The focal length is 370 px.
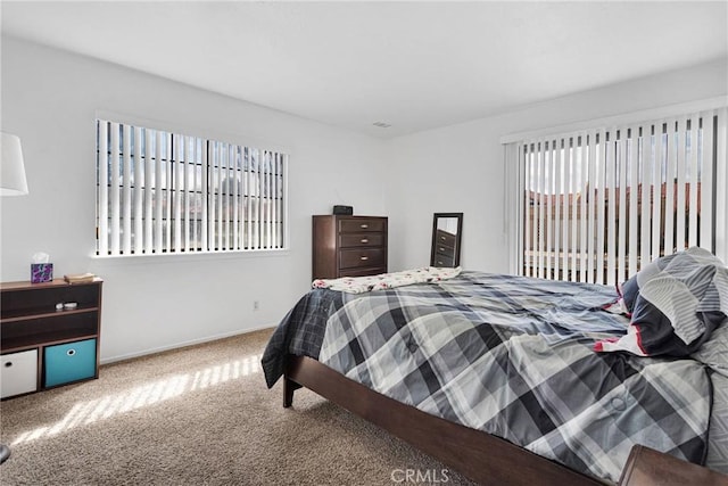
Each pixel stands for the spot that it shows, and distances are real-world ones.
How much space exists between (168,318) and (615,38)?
13.8 ft

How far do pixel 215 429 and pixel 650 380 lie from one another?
204 centimetres

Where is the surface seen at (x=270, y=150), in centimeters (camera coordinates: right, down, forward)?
(-106, -104, 419)

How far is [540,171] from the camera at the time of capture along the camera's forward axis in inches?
158

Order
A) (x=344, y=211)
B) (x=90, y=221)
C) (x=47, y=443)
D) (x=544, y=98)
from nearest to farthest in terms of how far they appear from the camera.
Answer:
(x=47, y=443), (x=90, y=221), (x=544, y=98), (x=344, y=211)

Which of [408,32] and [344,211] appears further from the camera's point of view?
[344,211]

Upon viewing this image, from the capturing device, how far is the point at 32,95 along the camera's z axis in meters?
2.72

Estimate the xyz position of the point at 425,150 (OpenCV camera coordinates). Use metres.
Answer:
(0.84, -1.24, 5.02)

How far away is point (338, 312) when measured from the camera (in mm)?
2037

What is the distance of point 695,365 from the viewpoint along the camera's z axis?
42.8 inches

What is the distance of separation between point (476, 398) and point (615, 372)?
49 centimetres

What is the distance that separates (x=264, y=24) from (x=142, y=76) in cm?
153

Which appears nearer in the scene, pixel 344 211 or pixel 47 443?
pixel 47 443

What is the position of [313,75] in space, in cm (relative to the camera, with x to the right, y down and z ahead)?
(-44, -145, 323)

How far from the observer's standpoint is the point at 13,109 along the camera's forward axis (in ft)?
8.66

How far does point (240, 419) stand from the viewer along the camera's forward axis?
220 cm

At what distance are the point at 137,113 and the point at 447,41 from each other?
8.67 ft

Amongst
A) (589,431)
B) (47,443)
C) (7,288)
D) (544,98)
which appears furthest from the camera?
(544,98)

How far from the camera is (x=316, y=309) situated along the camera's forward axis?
7.16ft

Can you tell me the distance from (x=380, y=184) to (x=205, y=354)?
3.33m

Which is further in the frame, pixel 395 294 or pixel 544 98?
pixel 544 98

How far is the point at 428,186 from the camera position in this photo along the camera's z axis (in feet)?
16.5

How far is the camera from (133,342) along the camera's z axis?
127 inches
